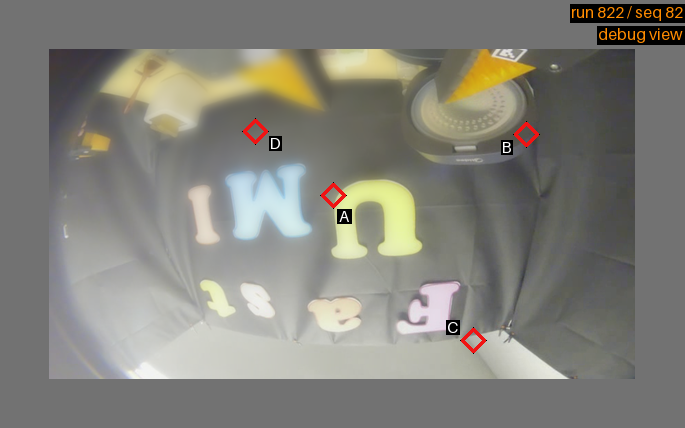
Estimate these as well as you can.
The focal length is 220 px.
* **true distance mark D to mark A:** 46.4 centimetres
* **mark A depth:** 83.3 centimetres
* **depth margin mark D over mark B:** 61.9 centimetres
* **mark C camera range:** 187.3 centimetres
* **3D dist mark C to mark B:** 280.5 centimetres
